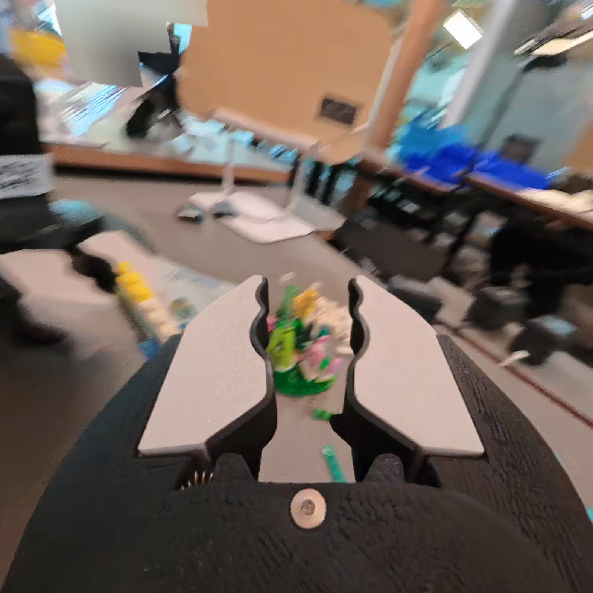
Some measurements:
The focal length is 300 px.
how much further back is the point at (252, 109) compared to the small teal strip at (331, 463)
12.0 in
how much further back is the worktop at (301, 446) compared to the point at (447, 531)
7.9 in
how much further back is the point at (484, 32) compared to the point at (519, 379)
103.0 in
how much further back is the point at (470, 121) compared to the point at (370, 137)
21.9 in
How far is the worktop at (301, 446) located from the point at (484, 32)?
172.7 in
